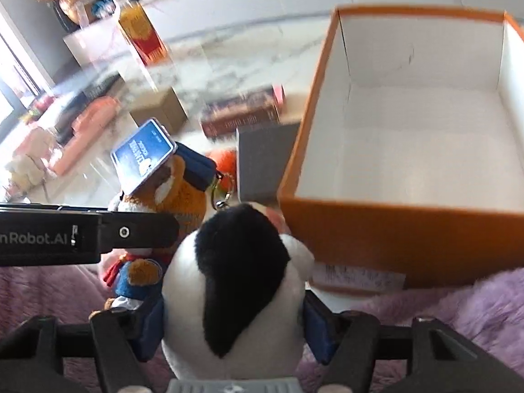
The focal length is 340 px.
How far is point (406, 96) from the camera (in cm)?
36.7
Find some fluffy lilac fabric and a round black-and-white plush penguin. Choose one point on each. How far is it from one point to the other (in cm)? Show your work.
Fluffy lilac fabric: at (513, 324), depth ≈ 12.0 cm
Round black-and-white plush penguin: at (235, 279), depth ≈ 10.9 cm
Gap in the image plane ≈ 14.0 cm
Depth gap = 12.0 − 10.9 = 1.1 cm
Straight-line distance = √(gap in the image plane² + depth gap²) = √(14.0² + 1.1²) = 14.0 cm
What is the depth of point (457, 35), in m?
0.294
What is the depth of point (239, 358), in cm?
10.5
